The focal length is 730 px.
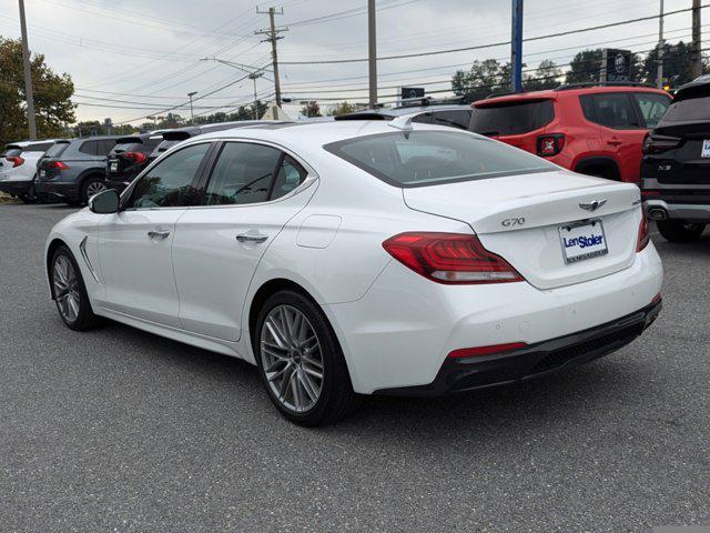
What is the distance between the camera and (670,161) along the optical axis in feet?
24.8

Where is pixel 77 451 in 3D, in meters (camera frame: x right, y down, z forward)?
(-1.36, 0.91, 3.57)

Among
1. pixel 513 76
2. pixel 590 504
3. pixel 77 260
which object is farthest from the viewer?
pixel 513 76

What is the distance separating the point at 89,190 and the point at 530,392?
1692 cm

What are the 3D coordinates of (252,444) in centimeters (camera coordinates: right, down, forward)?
(-50, 87, 356)

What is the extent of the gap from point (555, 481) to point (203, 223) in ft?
7.91

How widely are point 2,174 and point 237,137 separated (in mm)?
19977

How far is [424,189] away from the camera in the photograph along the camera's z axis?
3443mm

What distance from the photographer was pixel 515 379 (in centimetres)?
314

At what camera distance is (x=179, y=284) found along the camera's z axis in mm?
4465

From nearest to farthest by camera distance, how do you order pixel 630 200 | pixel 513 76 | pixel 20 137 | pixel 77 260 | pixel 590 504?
1. pixel 590 504
2. pixel 630 200
3. pixel 77 260
4. pixel 513 76
5. pixel 20 137

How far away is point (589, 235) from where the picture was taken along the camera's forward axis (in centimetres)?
349

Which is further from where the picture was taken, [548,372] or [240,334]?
[240,334]

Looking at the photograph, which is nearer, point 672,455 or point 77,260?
point 672,455

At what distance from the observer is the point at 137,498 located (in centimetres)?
307

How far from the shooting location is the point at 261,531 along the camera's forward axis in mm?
2770

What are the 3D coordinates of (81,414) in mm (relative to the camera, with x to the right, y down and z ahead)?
(-1530, 828, 4070)

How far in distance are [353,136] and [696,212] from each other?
15.6 ft

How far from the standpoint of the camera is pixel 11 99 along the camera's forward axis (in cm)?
5466

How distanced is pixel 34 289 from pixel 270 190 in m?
4.92

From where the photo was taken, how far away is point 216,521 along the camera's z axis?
2857 millimetres

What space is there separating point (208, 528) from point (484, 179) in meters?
2.09

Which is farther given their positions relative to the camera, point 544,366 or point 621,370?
point 621,370
